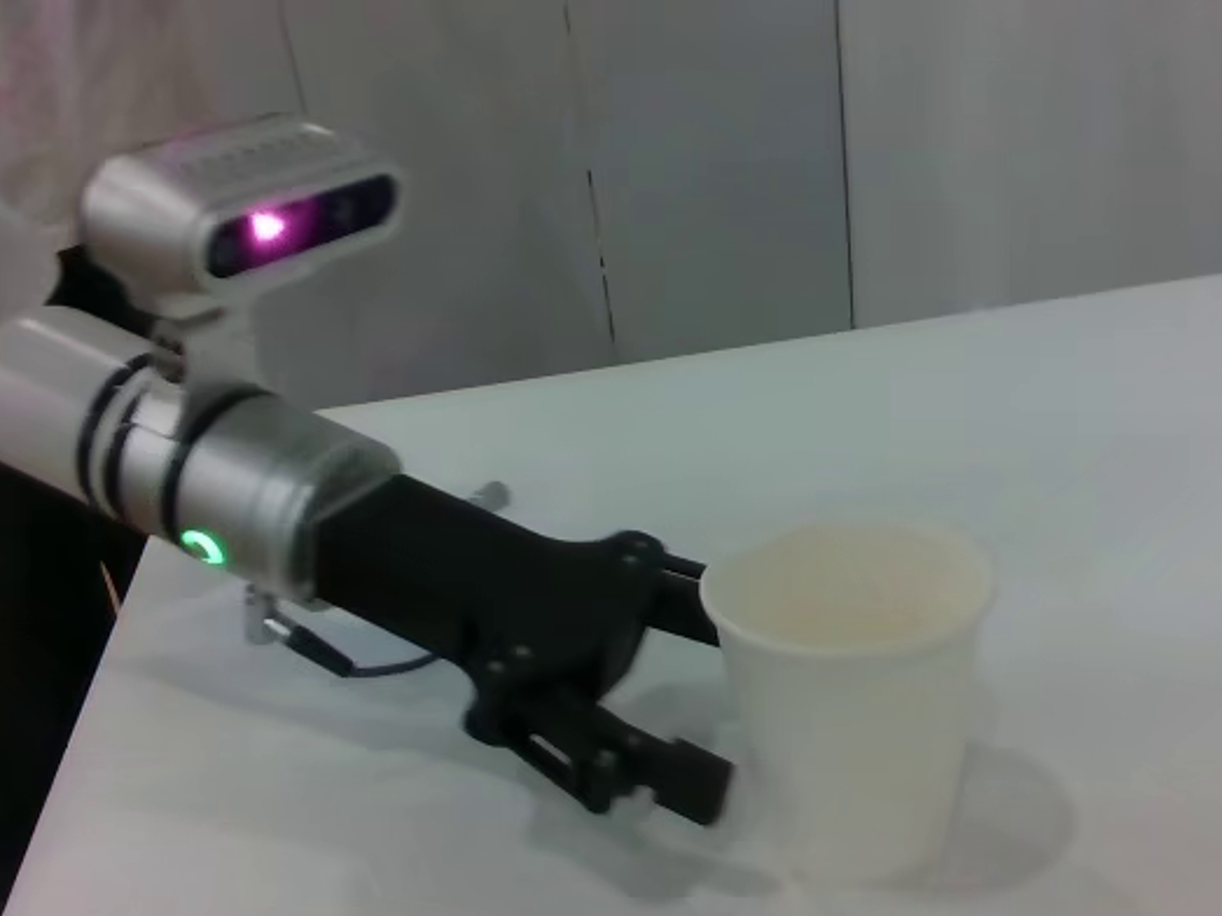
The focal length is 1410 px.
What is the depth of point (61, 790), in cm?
45.9
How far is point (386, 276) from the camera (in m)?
1.830
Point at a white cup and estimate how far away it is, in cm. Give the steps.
Location: (844, 620)
Edges: (829, 525), (931, 858)
Apparent size = √((931 - 829)² + (858 - 525)²) = 348 px
Real size ≈ 9.7 cm
Distance = focal length · real size / apparent size = 1410 · 9.7 / 348 = 39.3 cm
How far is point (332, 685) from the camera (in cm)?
50.1
